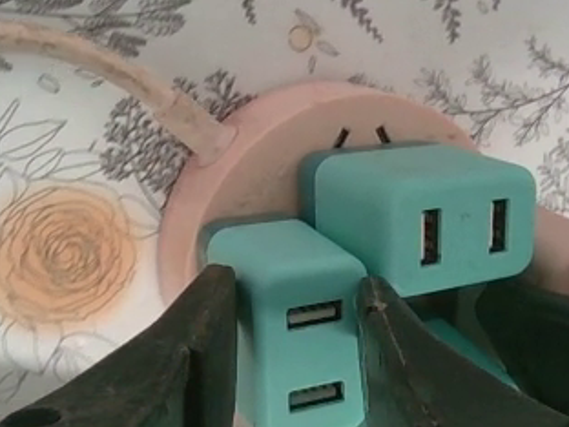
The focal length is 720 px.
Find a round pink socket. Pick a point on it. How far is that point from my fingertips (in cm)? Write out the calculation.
Where the fingertips would meet: at (296, 285), depth ≈ 14.9 cm
Round pink socket: at (294, 121), depth ≈ 18.1 cm
Ahead = object depth - fingertip depth = 18.1 - 14.9 = 3.2 cm
Right of the fingertips ≈ 0.0 cm
Down from the fingertips ≈ -3.7 cm
Straight-line distance = √(ahead² + right² + down²) = √(3.2² + 0.0² + (-3.7)²) = 4.9 cm
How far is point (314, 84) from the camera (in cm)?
20.5
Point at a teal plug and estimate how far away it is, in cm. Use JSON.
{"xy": [300, 376], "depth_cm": 14.5}
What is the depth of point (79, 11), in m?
0.179
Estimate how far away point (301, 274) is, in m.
0.141
